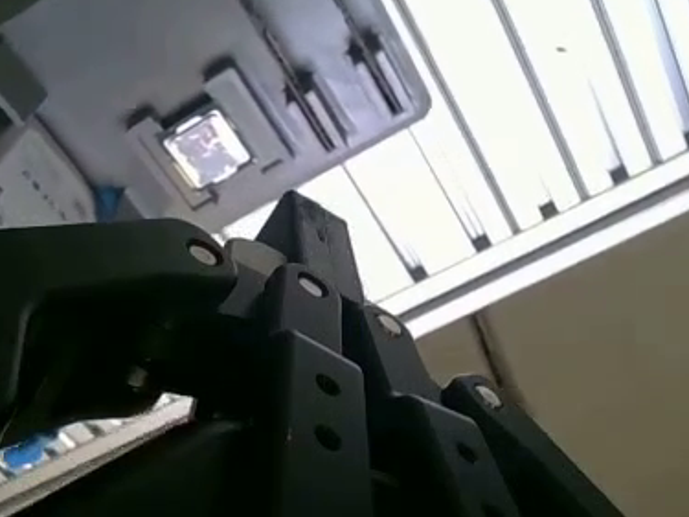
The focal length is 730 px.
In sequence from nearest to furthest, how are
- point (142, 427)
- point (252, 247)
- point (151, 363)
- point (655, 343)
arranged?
point (151, 363) → point (252, 247) → point (142, 427) → point (655, 343)

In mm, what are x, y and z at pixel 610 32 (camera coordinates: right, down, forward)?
(127, -108, 357)

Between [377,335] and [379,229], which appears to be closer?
[377,335]

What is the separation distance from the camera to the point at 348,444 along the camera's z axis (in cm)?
8.3

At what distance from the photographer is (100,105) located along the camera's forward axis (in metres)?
0.347

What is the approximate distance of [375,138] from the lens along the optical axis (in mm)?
367

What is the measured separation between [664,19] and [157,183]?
0.260 meters

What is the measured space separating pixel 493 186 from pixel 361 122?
0.085 m

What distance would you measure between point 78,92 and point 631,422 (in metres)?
1.354

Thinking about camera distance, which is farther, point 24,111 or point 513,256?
point 513,256

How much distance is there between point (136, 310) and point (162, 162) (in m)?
0.272

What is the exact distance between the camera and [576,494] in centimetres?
10.1

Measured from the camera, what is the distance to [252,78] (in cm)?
34.5

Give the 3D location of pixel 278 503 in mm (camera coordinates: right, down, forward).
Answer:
(-6, 23, 68)

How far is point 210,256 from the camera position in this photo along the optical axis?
4.43 inches

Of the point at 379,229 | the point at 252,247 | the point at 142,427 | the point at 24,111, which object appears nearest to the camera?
the point at 252,247

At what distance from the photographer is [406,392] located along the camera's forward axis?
4.23 inches

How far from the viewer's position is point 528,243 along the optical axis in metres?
0.416

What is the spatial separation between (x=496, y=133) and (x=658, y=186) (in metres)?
0.096

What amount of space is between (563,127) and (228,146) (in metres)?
0.171

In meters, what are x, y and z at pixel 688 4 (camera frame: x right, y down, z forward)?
(0.161, -0.119, 0.353)

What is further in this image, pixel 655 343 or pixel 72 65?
pixel 655 343

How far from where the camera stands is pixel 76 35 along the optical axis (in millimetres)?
329
